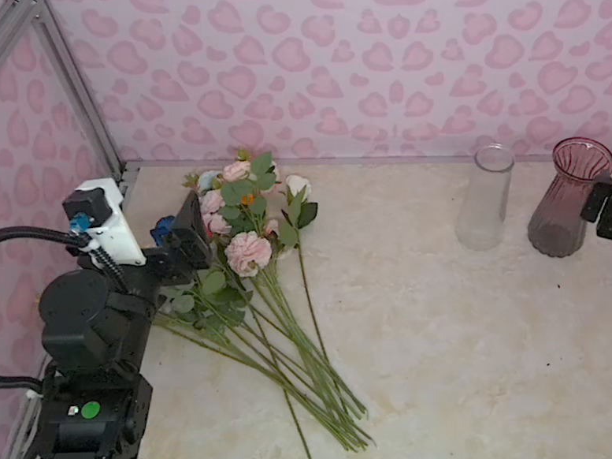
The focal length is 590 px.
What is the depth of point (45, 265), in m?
1.033
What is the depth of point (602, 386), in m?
0.916
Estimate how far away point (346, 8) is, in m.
1.011
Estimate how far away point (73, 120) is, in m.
1.130
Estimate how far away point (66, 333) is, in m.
0.478
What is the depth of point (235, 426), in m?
0.887
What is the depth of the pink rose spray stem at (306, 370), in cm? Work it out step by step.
Real size ≈ 32.6 cm
Edges: (241, 294), (370, 445)
Size in the image = √((370 − 241)² + (445 − 294)²) = 199 px
Distance = focal length × real size / size in the image = 590 × 32.6 / 199 = 96.7 cm
